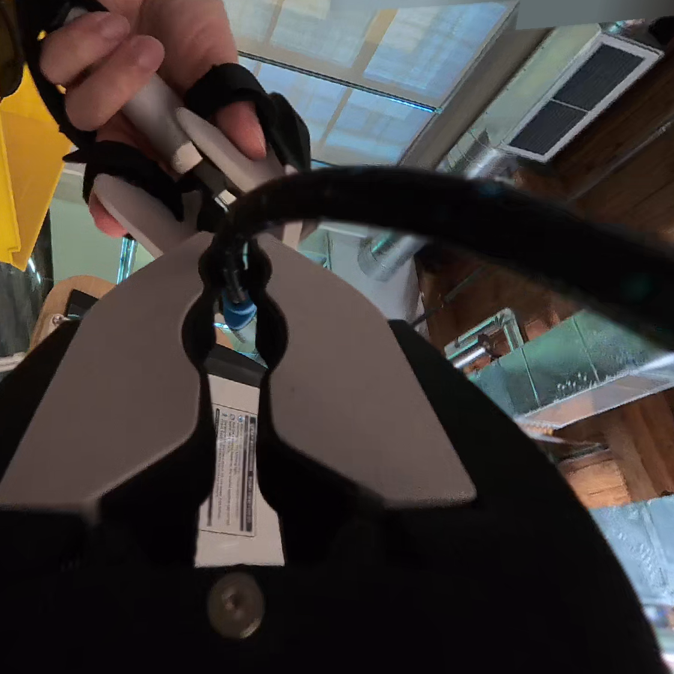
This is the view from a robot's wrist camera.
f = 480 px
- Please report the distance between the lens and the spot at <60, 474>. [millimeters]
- 64 millimeters
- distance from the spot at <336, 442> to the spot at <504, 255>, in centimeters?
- 3.8 centimeters
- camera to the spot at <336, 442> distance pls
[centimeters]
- 7.6 centimeters
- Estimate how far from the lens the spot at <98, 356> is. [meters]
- 0.081 meters
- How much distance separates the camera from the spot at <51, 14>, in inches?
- 6.5 inches
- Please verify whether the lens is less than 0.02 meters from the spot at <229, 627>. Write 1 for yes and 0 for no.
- 0
